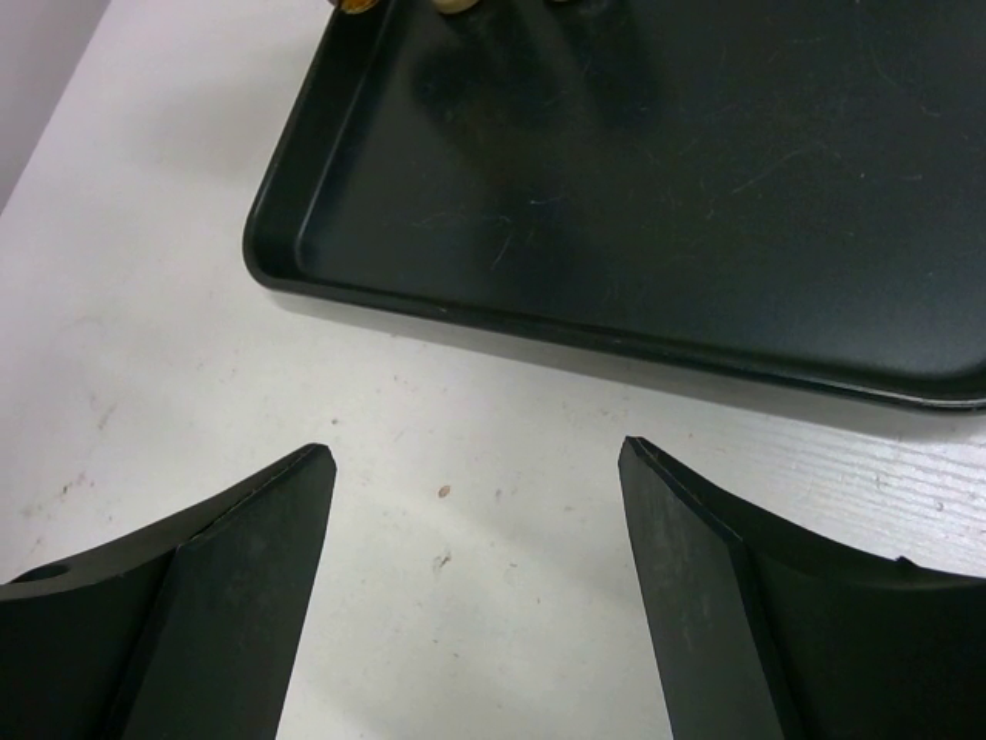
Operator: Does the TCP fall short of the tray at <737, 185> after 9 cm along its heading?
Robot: Yes
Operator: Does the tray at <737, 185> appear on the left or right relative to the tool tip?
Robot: Right
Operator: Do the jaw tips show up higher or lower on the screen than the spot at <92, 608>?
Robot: Higher
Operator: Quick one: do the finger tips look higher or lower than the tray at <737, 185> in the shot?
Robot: Lower
